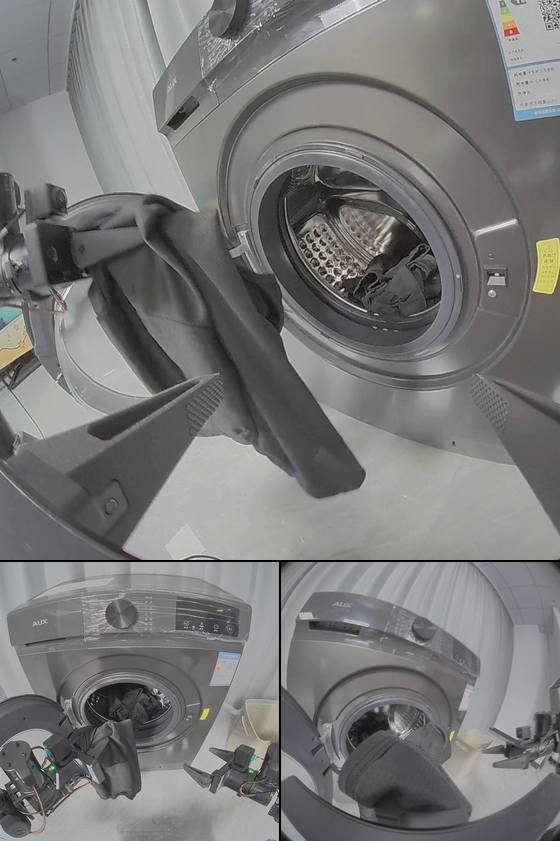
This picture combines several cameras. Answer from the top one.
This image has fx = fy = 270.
Looking at this photo, what's the depth of pixel (323, 10)? Answer: 147 millimeters
Depth check: is pixel (314, 345) in front of pixel (546, 86) from the camera's point of view? True or false? Answer: false
Depth estimate for pixel (155, 59), please. Answer: 962 millimeters
Camera distance of pixel (436, 370)? Answer: 318 millimeters
Estimate depth: pixel (539, 377). Answer: 203 millimeters
what is distance of pixel (123, 73) to the camera Answer: 1247 millimeters
Length of the straight line joining pixel (155, 59) and pixel (323, 10)? Answer: 1309 millimeters
